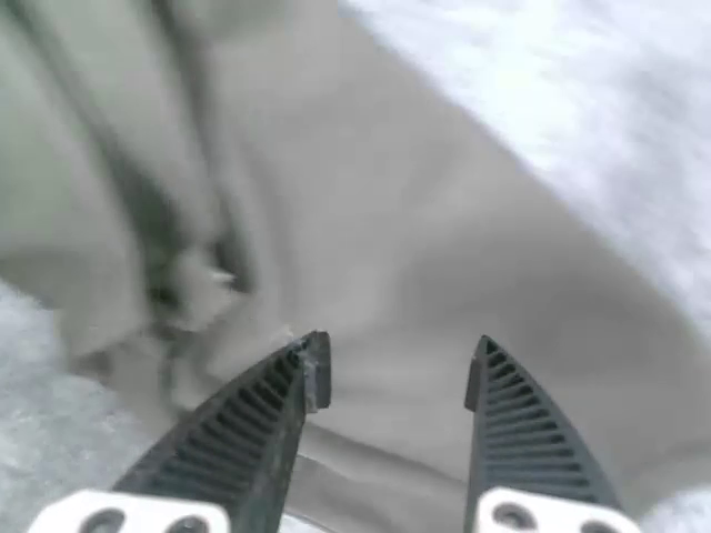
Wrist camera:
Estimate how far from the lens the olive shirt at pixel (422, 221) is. Roughly 167 millimetres.
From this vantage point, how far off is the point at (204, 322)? Roughly 178 millimetres.
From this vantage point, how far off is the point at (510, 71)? Roughly 152 millimetres.
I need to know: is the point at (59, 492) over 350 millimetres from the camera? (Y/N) N.
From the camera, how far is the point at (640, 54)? Roughly 151 millimetres.
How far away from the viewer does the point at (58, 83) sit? Roughly 149 millimetres.
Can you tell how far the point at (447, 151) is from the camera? Roughly 159 millimetres.
